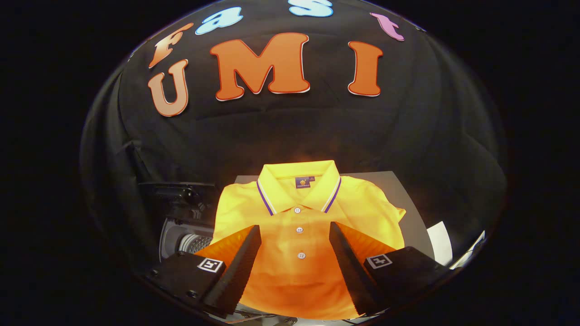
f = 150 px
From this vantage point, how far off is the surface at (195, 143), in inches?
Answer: ~25.5 in.
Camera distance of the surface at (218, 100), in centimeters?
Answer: ~50.9 cm.
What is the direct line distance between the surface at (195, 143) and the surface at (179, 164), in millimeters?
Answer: ~272 mm.
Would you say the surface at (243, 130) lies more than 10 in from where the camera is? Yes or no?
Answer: Yes.
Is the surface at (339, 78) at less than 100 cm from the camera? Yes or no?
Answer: Yes.
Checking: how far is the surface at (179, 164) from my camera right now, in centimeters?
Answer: ~74.9 cm.
